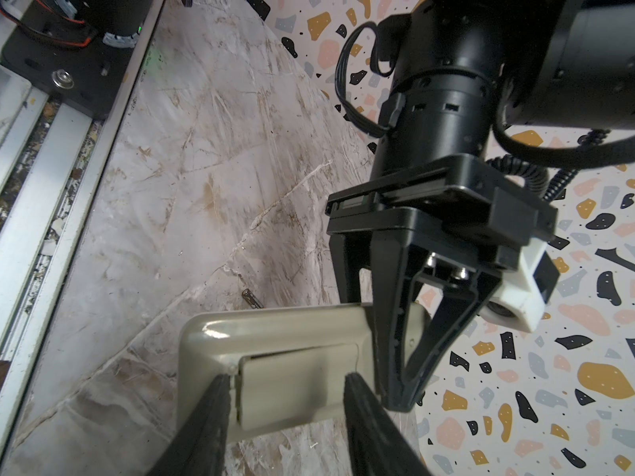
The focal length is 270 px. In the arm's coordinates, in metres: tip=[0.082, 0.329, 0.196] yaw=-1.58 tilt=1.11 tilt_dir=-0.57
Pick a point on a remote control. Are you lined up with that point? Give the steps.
Remote control: at (285, 342)
Going straight down, the gripper lands at: (256, 384)
Error right in the image ≈ 0.010 m
Error up in the image ≈ 0.015 m
Image right, in the arm's axes = (cos(yaw), sin(yaw)) = (cos(-1.58), sin(-1.58)) = (-0.009, -1.000)
Image up, in the arm's axes = (-sin(yaw), cos(yaw)) = (1.000, -0.009)
Move = error right · image right + error up · image up = 0.010 · (-0.009, -1.000) + 0.015 · (1.000, -0.009) = (0.015, -0.010) m
Target = tip + move = (0.082, 0.329) + (0.015, -0.010) = (0.097, 0.319) m
Distance to move = √(0.015² + (-0.010)²) = 0.018 m
Lined up (within 0.02 m)? 0.018 < 0.02, so yes
